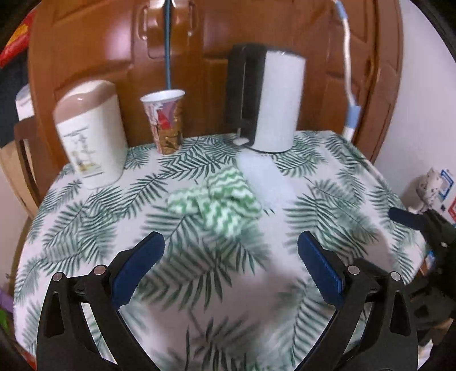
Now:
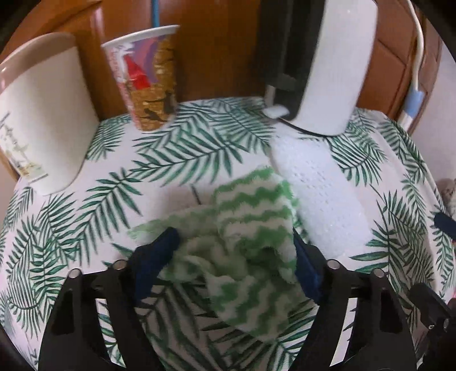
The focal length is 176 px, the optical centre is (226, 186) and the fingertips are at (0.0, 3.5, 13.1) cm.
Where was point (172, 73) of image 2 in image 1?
[181, 121]
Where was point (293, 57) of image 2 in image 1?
[248, 107]
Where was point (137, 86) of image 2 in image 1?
[162, 128]
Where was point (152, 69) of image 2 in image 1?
[172, 119]
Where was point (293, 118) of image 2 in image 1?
[252, 144]
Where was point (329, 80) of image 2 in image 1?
[270, 118]
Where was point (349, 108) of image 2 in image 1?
[290, 133]
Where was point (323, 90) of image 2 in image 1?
[267, 125]
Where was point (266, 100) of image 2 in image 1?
[237, 135]
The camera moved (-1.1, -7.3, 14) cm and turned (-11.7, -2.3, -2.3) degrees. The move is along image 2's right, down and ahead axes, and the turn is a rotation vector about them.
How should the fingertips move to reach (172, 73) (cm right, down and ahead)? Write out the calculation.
In image 1: (181, 121)
Lens distortion: too large to triangulate
Depth: about 16.4 cm
Right of the camera: about -6.1 cm
Down from the camera: about -12.8 cm
Offset = (right, down, depth) - fingertips = (-6.1, -12.8, 16.4) - (0.0, 3.5, 13.1) = (-6.1, -16.3, 3.3) cm
Between the fingers? no
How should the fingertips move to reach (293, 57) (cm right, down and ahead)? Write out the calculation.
In image 1: (248, 107)
Lens distortion: too large to triangulate
Depth: about 14.4 cm
Right of the camera: about 7.4 cm
Down from the camera: about -14.1 cm
Offset = (right, down, depth) - fingertips = (7.4, -14.1, 14.4) - (0.0, 3.5, 13.1) = (7.4, -17.6, 1.3) cm
Between the fingers? no
